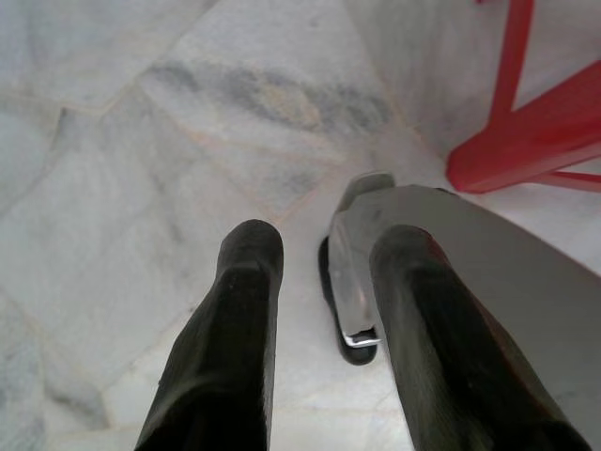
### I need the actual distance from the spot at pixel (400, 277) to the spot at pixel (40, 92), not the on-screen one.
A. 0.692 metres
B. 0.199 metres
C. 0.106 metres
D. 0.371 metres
A.

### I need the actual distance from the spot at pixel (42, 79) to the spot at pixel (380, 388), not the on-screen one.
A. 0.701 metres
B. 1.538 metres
A.

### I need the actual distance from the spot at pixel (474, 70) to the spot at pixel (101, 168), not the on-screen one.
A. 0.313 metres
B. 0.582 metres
B.

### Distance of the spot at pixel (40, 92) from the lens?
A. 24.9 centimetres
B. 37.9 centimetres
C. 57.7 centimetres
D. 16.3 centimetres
C.

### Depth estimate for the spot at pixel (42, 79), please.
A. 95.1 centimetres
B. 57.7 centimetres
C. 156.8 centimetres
B.

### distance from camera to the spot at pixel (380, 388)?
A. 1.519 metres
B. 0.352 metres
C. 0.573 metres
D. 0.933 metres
C.

